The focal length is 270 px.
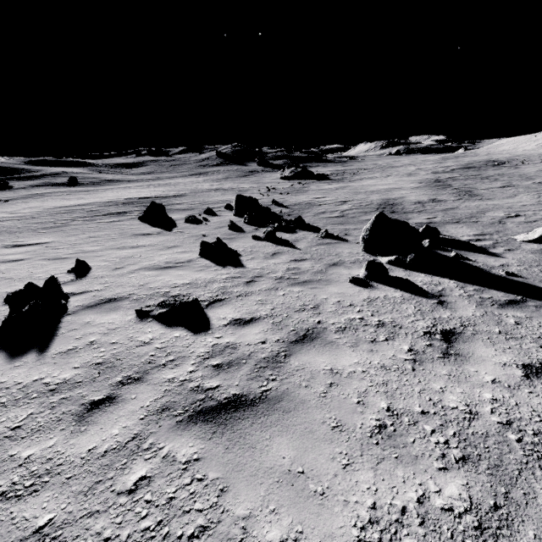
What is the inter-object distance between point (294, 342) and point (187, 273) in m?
4.30

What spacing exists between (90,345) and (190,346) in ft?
4.85

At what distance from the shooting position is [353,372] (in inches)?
134

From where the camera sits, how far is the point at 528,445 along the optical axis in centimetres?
244

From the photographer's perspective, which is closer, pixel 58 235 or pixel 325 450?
pixel 325 450

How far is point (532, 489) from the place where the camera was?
6.87 feet

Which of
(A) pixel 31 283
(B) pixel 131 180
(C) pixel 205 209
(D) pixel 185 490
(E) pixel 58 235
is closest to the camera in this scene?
(D) pixel 185 490

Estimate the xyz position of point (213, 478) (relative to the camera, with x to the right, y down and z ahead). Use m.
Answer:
(-0.45, 1.64, 2.14)

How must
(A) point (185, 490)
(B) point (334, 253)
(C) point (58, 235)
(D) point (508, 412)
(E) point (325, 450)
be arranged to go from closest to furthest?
(A) point (185, 490) → (E) point (325, 450) → (D) point (508, 412) → (B) point (334, 253) → (C) point (58, 235)

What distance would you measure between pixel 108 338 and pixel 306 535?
12.1 feet

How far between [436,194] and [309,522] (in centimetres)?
2517

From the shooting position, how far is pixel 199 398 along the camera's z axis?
2.96 metres

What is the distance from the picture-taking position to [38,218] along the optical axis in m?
19.3

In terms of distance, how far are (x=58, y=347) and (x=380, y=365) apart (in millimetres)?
4519

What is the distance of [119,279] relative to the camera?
22.5 ft

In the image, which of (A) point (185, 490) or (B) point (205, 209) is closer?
(A) point (185, 490)

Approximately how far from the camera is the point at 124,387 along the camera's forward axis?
3125mm

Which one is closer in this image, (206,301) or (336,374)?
(336,374)

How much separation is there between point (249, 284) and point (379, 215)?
4.78 meters

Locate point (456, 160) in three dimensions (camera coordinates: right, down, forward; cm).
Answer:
(3899, -2318, 5684)

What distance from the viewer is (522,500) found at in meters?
2.02

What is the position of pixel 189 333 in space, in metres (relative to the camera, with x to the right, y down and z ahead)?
(-1.30, 0.99, 4.31)

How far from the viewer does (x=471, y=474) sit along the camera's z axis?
2.19 metres
